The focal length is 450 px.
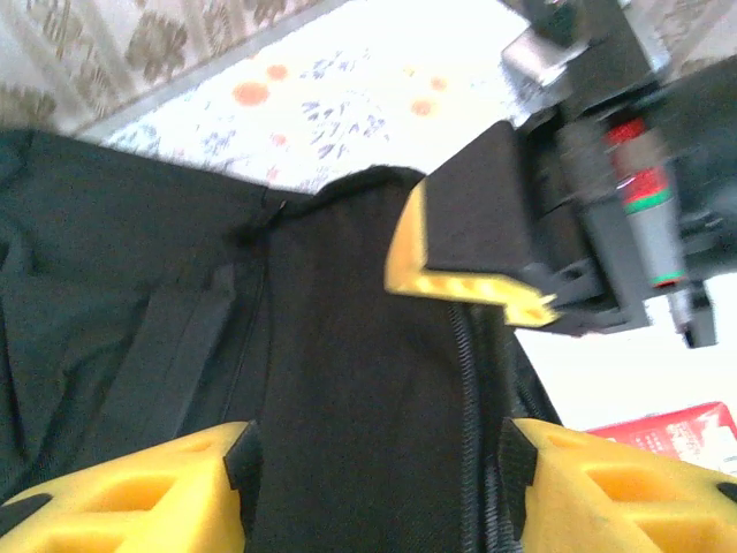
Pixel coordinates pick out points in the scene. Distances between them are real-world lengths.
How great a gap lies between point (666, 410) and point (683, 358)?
0.054m

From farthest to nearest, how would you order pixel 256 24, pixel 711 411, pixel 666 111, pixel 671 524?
pixel 256 24 > pixel 711 411 > pixel 666 111 > pixel 671 524

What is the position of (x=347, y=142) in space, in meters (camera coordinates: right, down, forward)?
(-0.025, -0.134, 0.446)

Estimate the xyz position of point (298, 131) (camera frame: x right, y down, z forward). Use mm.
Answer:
(-73, -144, 444)

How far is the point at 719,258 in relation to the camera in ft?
0.393

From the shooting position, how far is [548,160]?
141mm

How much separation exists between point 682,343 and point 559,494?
41.5 centimetres

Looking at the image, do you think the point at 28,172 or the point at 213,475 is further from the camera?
the point at 28,172

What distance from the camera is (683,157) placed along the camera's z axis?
0.106m

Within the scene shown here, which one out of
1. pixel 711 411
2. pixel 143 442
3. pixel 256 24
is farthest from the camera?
pixel 256 24

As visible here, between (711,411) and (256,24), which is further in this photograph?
(256,24)

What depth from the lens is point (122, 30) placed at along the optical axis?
0.400 m

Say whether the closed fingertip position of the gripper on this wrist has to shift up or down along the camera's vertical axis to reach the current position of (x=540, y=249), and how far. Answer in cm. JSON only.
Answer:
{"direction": "up", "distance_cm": 4.2}

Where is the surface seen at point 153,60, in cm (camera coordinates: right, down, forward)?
(-21.9, -21.6, 44.4)

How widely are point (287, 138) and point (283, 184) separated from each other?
0.180ft

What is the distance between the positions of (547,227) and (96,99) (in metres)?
0.462

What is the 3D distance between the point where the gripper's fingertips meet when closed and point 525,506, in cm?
3.0

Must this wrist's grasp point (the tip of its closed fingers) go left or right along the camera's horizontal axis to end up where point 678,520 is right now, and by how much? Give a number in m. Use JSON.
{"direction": "right", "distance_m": 0.038}

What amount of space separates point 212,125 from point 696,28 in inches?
20.87

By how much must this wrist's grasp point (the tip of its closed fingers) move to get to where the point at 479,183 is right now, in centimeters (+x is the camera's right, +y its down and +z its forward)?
(3.2, -6.4, 4.7)

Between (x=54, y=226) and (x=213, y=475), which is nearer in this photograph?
(x=213, y=475)

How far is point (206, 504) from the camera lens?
0.068 meters

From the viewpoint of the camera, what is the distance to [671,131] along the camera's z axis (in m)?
0.105

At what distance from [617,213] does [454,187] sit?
56mm

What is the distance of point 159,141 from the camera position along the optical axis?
42.0 centimetres

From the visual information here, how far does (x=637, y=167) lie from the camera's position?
98 mm

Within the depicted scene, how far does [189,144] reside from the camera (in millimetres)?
423
